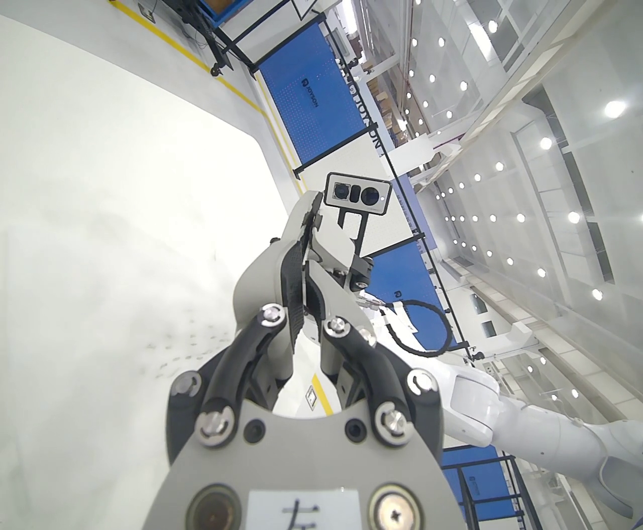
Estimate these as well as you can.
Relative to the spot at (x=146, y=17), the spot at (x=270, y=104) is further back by 135 cm.
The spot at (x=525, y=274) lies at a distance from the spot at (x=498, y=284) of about 69 cm.
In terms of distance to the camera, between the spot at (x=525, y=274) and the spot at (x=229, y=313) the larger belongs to the spot at (x=525, y=274).
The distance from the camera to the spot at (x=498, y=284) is 568 cm.
